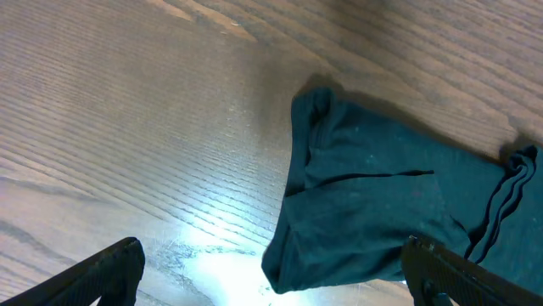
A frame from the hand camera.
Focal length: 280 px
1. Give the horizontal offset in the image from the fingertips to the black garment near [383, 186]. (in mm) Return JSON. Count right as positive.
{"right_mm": 99}
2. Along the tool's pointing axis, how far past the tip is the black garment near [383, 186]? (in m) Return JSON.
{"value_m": 0.138}
